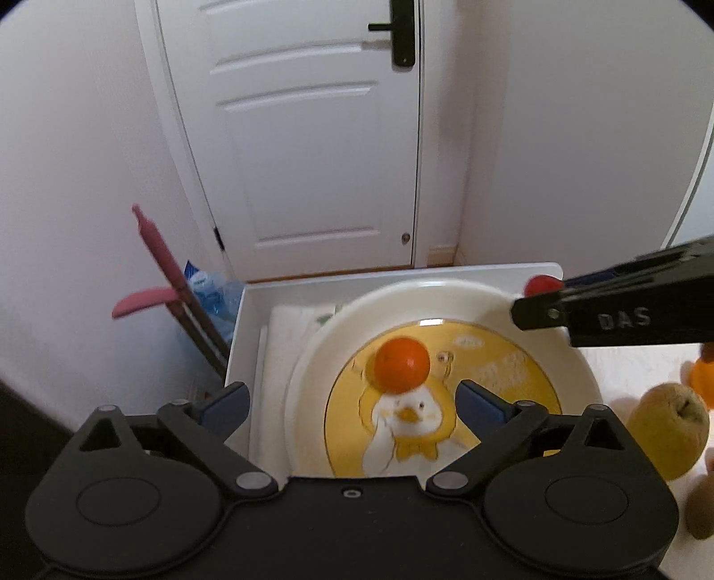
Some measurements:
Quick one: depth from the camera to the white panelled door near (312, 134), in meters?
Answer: 0.950 m
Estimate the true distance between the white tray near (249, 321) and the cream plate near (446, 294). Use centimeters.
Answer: 14.6 cm
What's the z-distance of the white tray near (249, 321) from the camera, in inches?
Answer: 9.2 in
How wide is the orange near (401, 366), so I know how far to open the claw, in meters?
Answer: 0.036 m
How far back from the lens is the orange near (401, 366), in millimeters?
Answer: 195 mm
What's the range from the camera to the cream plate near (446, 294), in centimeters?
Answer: 24.1 cm
